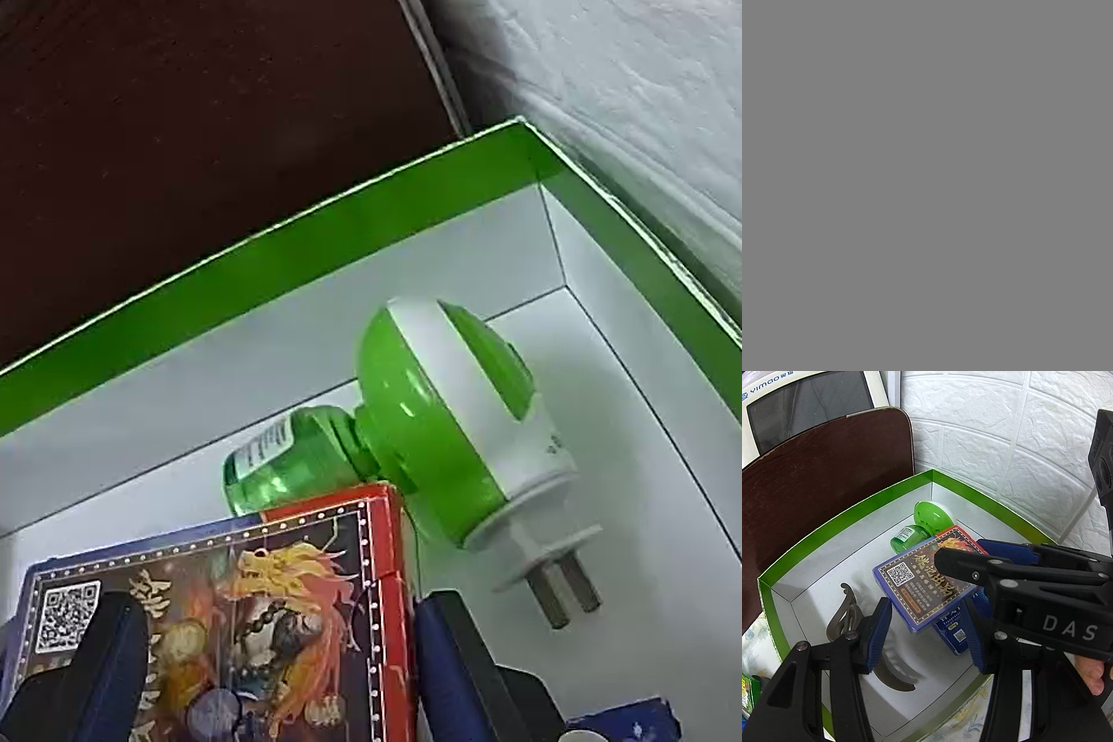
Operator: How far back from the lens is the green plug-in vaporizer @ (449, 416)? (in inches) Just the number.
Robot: 6.1
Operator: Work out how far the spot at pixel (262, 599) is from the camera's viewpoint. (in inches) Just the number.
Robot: 4.6
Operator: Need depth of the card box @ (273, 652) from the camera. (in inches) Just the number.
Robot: 4.3
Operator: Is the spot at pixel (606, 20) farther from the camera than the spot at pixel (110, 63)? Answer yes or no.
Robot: No.
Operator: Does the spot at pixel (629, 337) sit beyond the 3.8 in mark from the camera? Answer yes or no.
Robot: Yes.
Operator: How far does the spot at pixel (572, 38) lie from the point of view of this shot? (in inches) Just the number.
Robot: 6.7
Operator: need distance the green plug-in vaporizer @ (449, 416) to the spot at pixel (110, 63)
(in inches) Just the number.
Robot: 5.3
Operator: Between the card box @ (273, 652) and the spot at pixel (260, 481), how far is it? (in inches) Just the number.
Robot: 2.6
